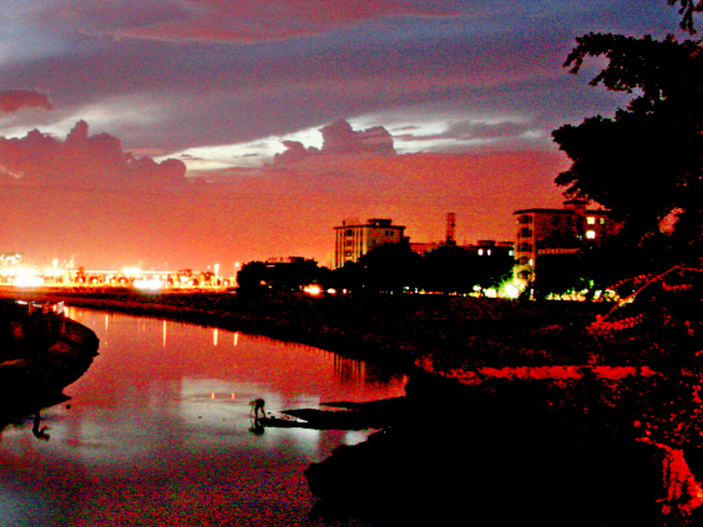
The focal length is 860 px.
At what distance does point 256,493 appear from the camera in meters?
28.0

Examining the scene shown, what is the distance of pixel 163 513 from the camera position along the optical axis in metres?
25.5

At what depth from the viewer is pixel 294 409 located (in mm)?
46930

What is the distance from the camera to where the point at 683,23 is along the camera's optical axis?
12637 millimetres

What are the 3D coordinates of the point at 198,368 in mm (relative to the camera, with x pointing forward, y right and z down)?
(70745, -12814, 8733)

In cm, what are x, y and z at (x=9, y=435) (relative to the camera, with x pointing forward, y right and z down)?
(3509, -1442, 725)

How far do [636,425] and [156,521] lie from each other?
17062 millimetres

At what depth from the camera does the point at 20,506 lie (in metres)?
25.1

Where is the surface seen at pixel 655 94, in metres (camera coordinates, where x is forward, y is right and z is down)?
(12.80, 4.37, -2.47)

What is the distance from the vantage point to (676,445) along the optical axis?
999 cm

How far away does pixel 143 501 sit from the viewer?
27.1 meters

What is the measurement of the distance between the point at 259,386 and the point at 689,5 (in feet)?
163

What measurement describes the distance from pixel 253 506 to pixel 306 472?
136 inches

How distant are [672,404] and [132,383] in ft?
168

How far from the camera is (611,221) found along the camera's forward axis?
13.5 meters

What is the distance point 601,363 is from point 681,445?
2761 millimetres

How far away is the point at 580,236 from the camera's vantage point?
13.7 m
